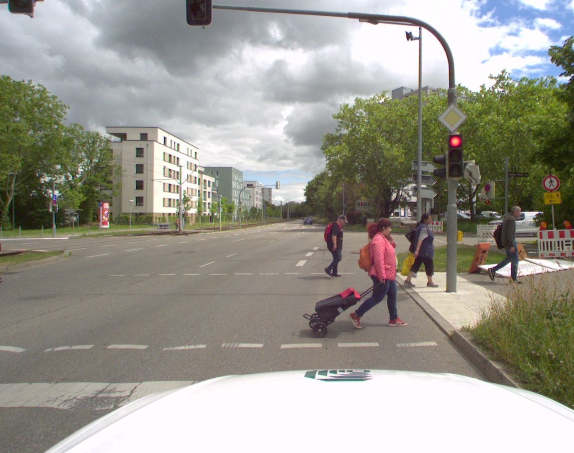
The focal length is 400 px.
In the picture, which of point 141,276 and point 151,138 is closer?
point 141,276

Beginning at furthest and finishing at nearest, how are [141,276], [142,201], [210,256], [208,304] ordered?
1. [142,201]
2. [210,256]
3. [141,276]
4. [208,304]

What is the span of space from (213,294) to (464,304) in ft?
15.8

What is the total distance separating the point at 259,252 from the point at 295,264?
5.07m

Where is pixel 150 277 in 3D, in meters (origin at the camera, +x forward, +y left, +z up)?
(10.97, 3.47, -1.31)

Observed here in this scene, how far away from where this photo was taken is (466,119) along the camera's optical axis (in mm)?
7295

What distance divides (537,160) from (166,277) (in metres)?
15.1

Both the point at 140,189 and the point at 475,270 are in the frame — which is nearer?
the point at 475,270

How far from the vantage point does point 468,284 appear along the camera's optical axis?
27.6 ft

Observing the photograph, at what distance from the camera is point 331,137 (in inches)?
1701

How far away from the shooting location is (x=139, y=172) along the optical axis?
75.0 m

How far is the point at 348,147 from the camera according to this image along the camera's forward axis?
43205 millimetres

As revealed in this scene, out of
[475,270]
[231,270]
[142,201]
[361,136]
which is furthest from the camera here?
[142,201]

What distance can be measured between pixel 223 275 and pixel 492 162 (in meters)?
28.9

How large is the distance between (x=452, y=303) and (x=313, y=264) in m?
6.70

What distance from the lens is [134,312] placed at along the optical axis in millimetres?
7085

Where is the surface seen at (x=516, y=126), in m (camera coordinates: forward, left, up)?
(28.90, -17.53, 7.57)

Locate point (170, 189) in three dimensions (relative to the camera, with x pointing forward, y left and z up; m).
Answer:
(82.95, 22.72, 7.26)

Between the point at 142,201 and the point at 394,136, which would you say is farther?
the point at 142,201

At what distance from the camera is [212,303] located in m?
7.59

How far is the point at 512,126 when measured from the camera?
2874cm

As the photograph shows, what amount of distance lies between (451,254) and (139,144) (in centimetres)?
7026

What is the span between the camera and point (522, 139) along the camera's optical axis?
28.2 meters
